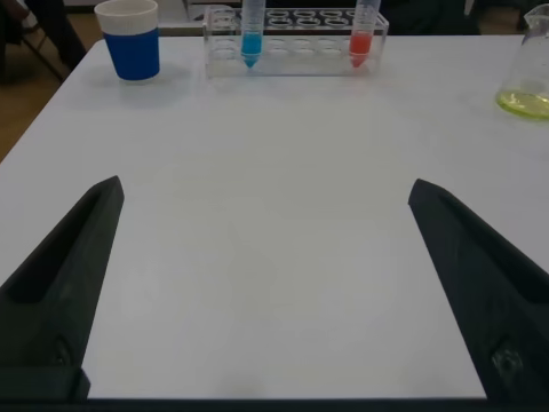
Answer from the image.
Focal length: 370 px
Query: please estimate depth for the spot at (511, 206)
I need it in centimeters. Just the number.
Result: 35
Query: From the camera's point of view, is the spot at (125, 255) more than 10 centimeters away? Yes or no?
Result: Yes
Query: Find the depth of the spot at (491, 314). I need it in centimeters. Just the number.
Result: 9
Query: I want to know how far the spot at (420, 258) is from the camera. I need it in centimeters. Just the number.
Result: 30
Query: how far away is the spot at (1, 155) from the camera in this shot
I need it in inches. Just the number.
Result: 59
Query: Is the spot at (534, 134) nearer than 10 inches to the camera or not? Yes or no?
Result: No
